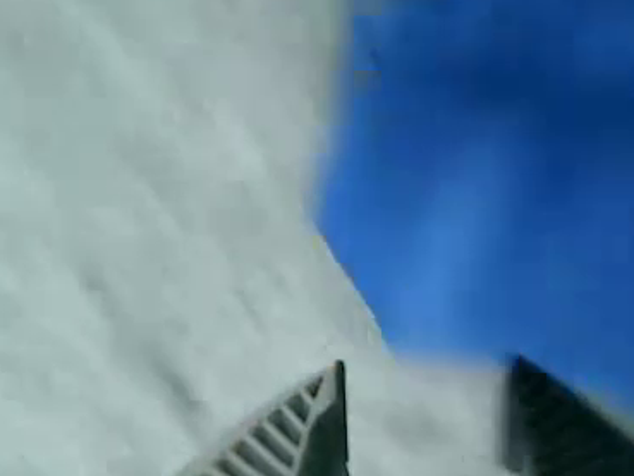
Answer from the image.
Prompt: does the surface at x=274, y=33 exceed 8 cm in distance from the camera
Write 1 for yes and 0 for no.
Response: 1

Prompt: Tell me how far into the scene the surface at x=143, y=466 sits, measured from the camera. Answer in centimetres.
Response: 20.3 cm

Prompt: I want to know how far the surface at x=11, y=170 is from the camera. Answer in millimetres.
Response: 185 mm

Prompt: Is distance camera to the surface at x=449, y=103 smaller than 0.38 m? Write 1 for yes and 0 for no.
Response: 1

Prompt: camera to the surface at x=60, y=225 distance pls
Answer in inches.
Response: 7.4 in

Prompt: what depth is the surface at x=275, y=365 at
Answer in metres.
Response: 0.192 m

